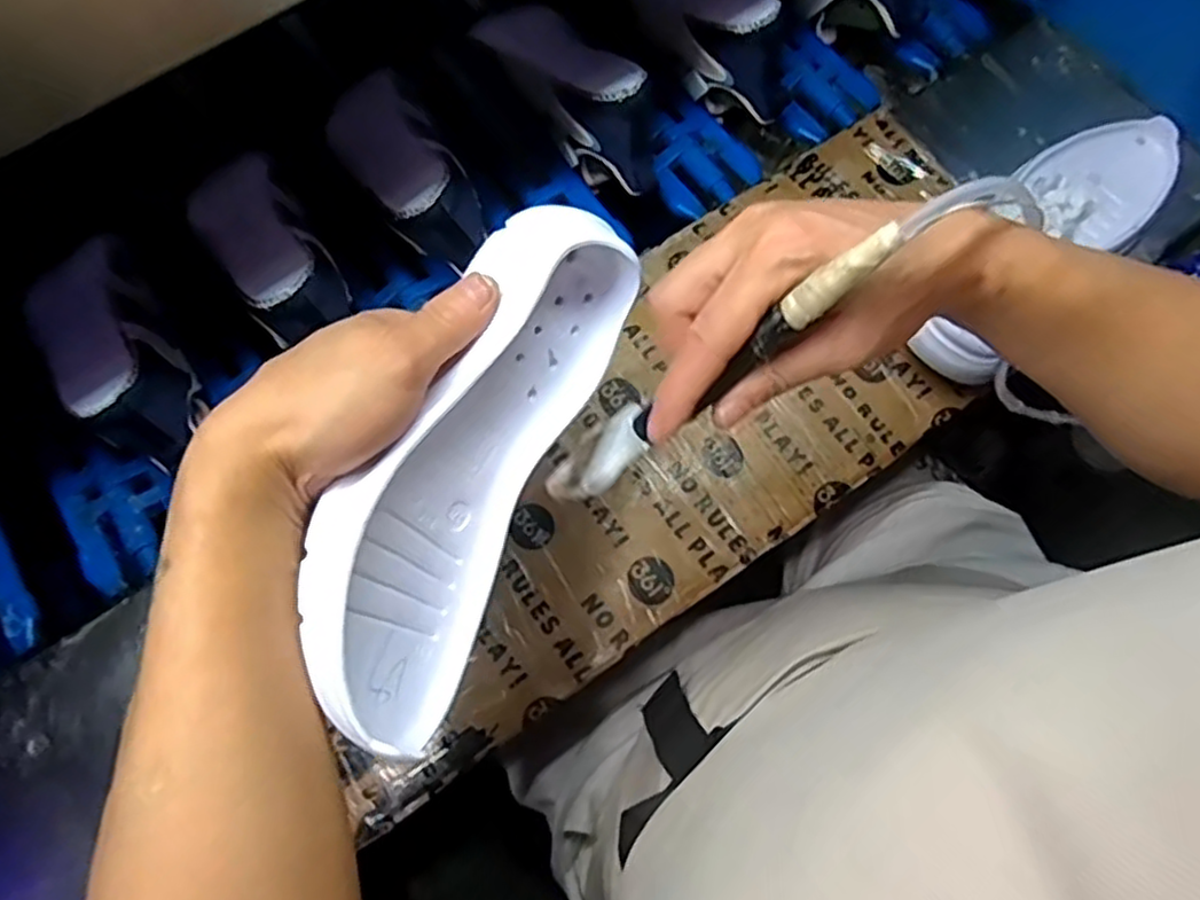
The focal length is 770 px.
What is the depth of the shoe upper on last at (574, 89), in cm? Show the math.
Edges: (515, 8), (655, 189)
Physical span across the view ~ 20.4 cm
Apparent span = sqrt((655 - 515)**2 + (189 - 8)**2) = 229 px
Depth = focal length * physical span / apparent span = 770 * 20.4 / 229 = 68.6 cm
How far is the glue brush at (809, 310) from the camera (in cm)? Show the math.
Edges: (546, 483), (1030, 189)
Physical span across the view ~ 23.1 cm
Apparent span = sqrt((1030 - 546)**2 + (483 - 189)**2) = 566 px
Depth = focal length * physical span / apparent span = 770 * 23.1 / 566 = 31.4 cm
